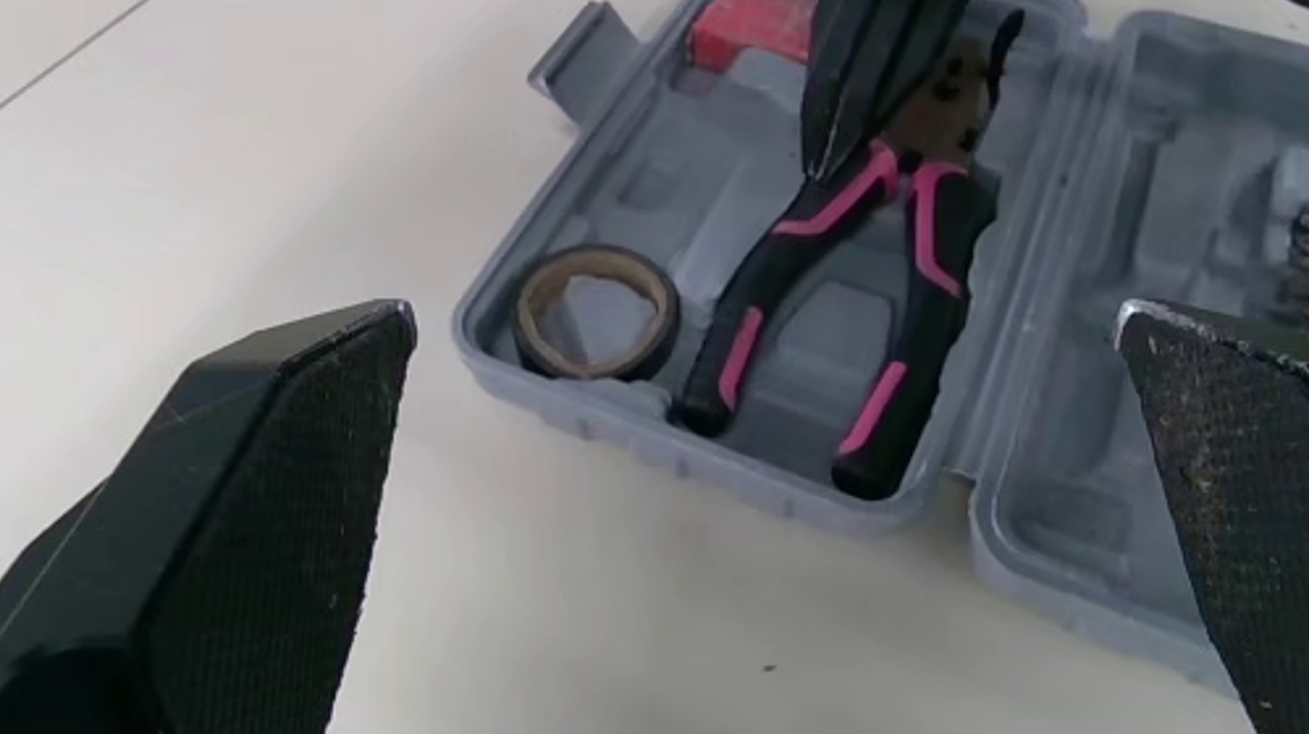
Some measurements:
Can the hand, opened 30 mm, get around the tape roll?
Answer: nope
